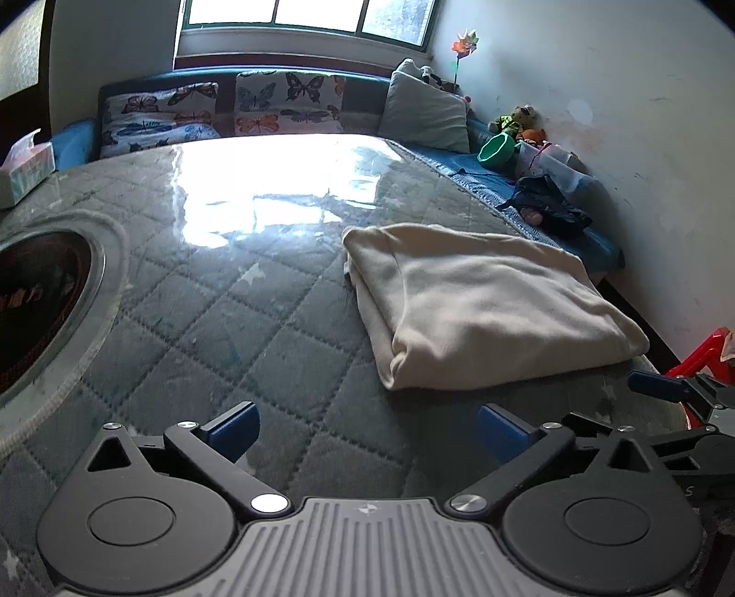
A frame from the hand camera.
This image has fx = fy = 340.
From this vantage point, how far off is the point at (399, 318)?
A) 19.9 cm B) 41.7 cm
A)
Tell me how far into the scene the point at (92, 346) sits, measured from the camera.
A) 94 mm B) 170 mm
B)
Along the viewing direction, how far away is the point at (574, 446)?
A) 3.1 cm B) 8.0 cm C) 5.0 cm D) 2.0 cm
B)
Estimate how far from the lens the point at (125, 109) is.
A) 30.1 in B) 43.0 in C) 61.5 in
B)
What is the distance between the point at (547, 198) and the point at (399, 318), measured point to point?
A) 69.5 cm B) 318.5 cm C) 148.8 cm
C)
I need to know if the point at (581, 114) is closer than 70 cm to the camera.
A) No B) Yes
A)
